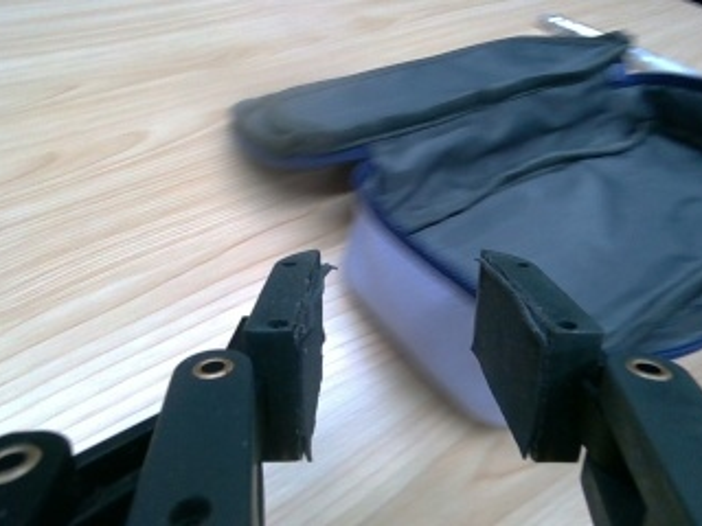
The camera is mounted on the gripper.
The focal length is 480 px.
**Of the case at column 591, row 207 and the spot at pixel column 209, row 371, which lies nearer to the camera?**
the spot at pixel column 209, row 371

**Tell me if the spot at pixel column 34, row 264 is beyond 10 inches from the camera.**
nope

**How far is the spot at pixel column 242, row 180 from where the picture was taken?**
22.9 centimetres

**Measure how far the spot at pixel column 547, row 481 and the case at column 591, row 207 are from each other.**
12.9 centimetres

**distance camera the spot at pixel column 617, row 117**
26.1 centimetres

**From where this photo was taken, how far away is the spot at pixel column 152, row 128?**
25.2 centimetres

